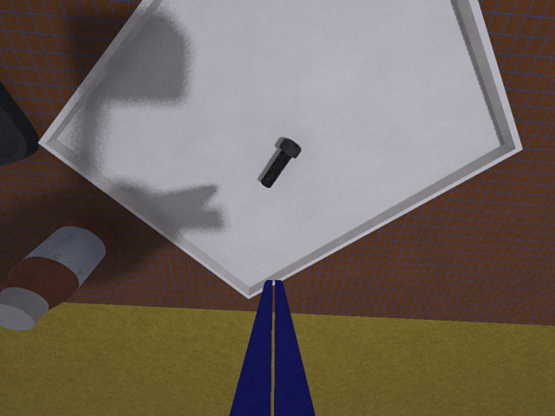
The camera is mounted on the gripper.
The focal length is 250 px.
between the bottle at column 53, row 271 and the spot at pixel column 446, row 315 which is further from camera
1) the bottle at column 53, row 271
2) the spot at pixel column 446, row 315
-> 2
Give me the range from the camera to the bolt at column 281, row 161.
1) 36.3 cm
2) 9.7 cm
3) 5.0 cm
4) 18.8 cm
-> 4
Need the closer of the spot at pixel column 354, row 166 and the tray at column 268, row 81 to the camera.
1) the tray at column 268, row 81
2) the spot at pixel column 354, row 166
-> 1
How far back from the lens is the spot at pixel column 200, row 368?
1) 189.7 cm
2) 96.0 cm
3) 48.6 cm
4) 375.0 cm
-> 1
